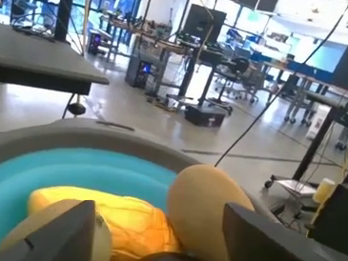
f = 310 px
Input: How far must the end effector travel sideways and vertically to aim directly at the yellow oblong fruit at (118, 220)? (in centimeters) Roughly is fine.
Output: Left by 2 cm, down by 5 cm
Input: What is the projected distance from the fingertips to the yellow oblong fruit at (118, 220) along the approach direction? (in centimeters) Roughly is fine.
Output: ~8 cm
